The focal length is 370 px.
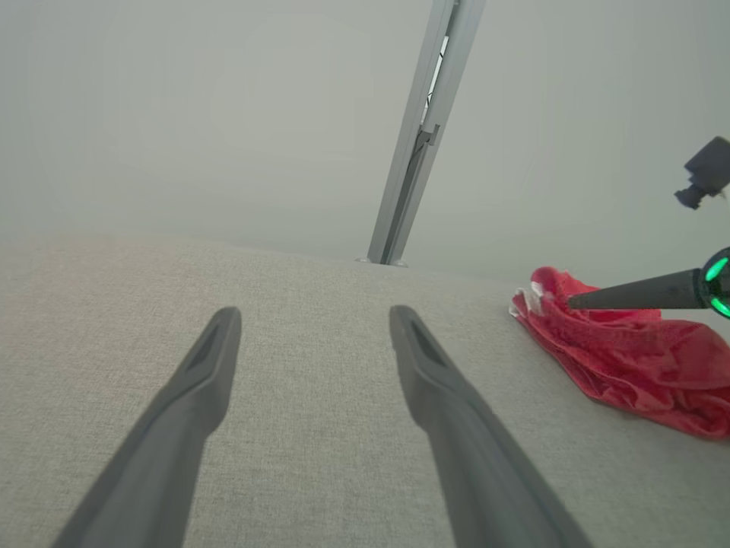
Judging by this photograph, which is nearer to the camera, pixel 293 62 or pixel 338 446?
pixel 338 446

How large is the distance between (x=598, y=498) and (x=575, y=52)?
24.32 inches

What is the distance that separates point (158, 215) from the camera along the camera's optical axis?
643 millimetres

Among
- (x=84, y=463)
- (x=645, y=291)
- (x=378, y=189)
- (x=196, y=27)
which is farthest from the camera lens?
(x=378, y=189)

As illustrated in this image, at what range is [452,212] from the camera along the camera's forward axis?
2.344ft

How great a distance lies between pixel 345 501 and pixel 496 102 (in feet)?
2.03

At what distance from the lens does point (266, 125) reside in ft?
1.92

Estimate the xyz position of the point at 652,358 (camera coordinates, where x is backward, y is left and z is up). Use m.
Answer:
(-0.292, -0.205, -0.061)

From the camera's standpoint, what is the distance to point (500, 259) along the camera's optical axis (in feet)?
2.53

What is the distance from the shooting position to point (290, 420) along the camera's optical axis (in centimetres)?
22.3

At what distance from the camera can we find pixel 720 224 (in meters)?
0.76

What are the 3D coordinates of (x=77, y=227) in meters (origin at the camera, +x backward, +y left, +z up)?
(-0.639, 0.540, 0.087)

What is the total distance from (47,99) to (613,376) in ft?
2.64

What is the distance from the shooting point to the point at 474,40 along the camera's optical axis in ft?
1.88

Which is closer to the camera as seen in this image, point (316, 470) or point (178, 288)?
point (316, 470)

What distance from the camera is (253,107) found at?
0.57m

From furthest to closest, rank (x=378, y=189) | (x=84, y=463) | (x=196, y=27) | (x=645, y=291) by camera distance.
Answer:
(x=378, y=189) > (x=196, y=27) > (x=645, y=291) > (x=84, y=463)

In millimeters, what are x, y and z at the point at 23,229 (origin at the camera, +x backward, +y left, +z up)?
(-630, 648, 84)

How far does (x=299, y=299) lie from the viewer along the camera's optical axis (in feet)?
1.12

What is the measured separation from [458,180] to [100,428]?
0.63 metres

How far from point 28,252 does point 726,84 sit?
996mm

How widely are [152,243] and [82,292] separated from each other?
0.373 feet

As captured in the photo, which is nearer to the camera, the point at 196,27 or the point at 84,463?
the point at 84,463
